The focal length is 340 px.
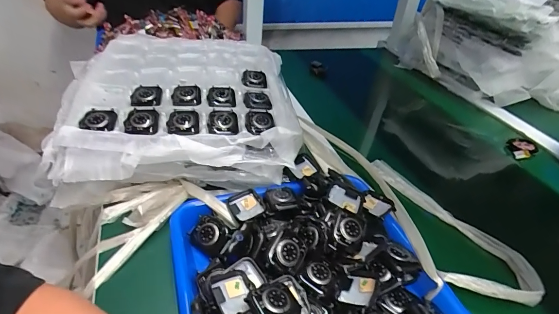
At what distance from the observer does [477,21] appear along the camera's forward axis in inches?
27.62

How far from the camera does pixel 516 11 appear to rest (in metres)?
0.636

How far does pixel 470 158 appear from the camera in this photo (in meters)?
0.840

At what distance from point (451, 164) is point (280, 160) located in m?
0.637

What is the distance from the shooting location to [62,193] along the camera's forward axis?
0.387 m

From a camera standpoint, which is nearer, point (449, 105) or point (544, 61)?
point (544, 61)

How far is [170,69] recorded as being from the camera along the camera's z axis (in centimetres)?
52.8

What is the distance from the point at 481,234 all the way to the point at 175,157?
38.4cm

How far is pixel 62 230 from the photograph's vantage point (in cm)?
124.0

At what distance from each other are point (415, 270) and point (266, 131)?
225 mm

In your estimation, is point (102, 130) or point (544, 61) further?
point (544, 61)

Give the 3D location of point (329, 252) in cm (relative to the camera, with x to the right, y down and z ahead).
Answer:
(5.2, 10.0, 35.3)

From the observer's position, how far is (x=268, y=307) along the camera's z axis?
28.5cm

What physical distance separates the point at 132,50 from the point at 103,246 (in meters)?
0.374

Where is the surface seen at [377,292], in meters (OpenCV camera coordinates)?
(0.093, 0.128, 0.321)

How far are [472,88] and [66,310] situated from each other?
0.802m

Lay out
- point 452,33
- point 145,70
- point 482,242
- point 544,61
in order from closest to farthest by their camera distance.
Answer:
point 482,242 < point 145,70 < point 544,61 < point 452,33

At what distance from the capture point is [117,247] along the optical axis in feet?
1.229

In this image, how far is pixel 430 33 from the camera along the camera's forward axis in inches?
30.63

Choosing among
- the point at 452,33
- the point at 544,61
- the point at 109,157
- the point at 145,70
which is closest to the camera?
the point at 109,157

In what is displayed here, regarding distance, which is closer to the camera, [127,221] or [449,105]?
[127,221]

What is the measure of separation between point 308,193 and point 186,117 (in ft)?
0.586

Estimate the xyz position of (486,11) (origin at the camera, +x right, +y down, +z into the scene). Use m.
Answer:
(0.397, -0.279, 0.652)
